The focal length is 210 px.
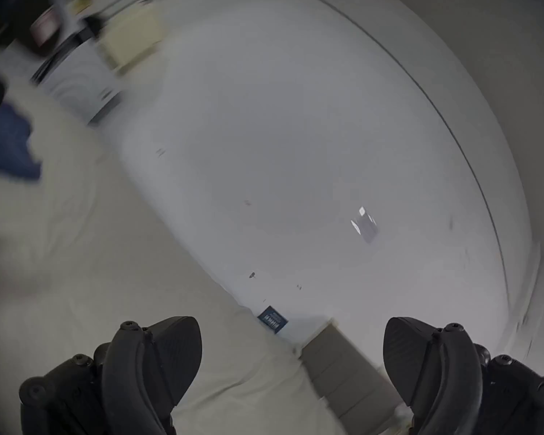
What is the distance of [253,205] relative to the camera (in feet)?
4.128

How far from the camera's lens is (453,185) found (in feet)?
4.952

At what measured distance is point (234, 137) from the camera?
1281 mm

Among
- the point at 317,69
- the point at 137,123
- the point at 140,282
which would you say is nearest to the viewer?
the point at 140,282

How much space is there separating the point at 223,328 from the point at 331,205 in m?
0.996

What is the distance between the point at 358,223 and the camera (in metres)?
1.346

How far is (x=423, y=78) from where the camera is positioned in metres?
1.492

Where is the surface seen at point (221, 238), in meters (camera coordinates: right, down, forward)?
(-0.304, 0.122, 1.217)

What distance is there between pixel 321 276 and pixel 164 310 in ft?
3.308

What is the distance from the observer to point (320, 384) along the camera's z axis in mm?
789

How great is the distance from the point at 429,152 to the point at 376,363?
1962 mm

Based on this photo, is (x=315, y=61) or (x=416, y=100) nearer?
(x=315, y=61)

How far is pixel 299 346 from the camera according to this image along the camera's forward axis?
3.917ft

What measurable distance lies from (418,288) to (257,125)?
5.858 ft

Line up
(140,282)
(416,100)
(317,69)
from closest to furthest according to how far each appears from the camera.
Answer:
(140,282)
(317,69)
(416,100)

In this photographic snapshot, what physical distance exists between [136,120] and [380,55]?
7.915ft

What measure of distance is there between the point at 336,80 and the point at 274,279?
1.630 m

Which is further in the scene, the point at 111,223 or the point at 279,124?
the point at 279,124

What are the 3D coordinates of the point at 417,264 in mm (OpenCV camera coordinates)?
(1181, 380, 1374)

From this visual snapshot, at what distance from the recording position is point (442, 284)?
4.551 feet

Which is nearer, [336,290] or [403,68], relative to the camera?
[336,290]

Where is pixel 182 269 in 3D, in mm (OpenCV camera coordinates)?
(-399, 225, 848)

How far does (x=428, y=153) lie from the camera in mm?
1497
